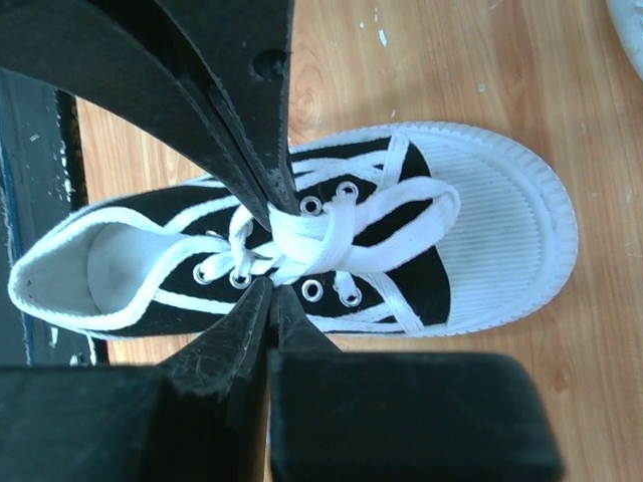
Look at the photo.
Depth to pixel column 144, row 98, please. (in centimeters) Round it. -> 8 centimeters
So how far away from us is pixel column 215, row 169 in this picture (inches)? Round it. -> 5 inches
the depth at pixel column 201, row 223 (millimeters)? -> 172 millimeters
